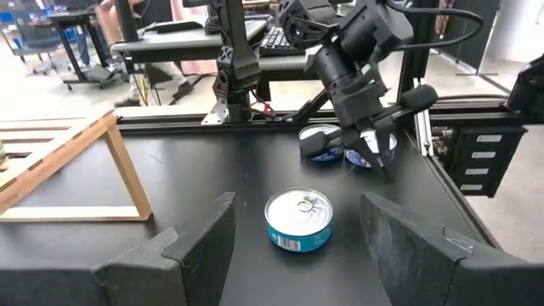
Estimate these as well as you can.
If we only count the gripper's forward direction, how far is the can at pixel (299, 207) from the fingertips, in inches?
~8.5 in
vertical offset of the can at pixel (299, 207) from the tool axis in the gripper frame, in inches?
5.1 in down
